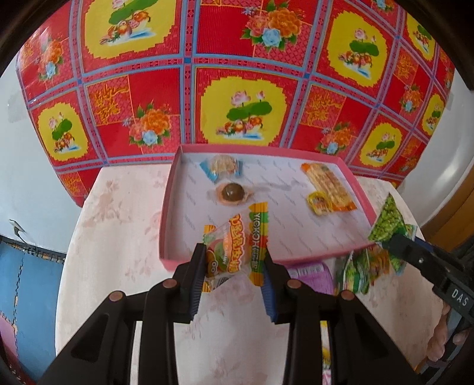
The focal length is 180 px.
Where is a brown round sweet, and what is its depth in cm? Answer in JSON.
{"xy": [233, 191], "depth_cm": 22.3}
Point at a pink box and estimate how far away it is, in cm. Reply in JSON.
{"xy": [300, 235], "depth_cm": 20.8}
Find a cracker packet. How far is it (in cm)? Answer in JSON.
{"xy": [236, 245], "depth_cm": 9.7}
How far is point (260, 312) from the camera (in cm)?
14.8
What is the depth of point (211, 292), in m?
0.157
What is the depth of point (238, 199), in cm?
22.4
